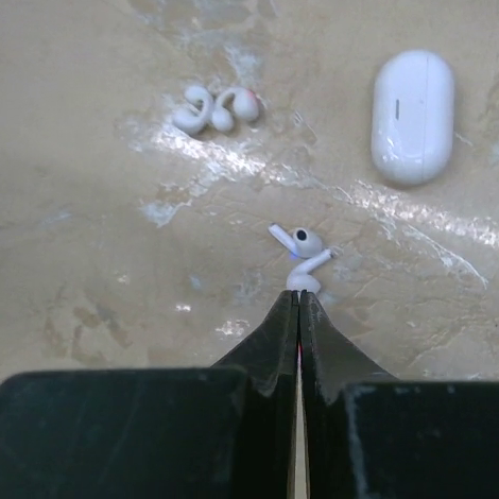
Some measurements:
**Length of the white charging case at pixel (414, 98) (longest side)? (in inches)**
2.6

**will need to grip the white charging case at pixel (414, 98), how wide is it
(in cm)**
3.9

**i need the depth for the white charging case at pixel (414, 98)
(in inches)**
7.9

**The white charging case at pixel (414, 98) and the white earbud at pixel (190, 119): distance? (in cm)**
12.0

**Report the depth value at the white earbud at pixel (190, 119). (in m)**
0.230

